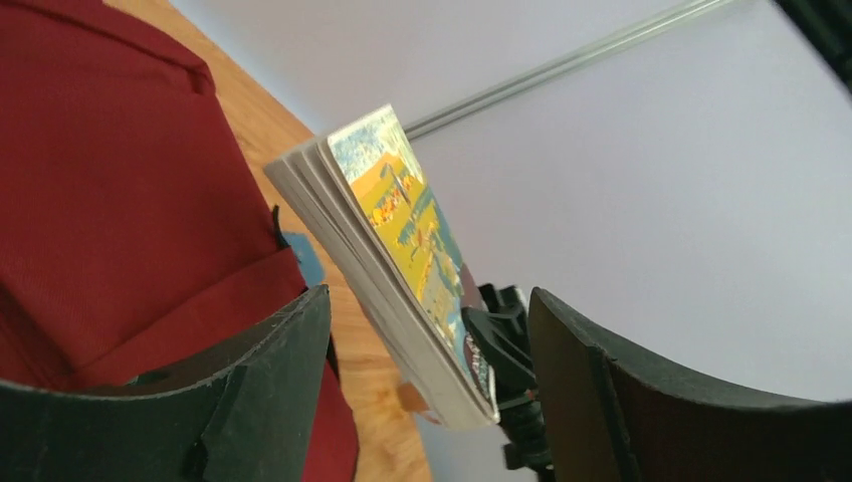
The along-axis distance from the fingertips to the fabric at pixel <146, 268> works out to 5.6cm.
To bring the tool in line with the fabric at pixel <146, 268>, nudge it left.
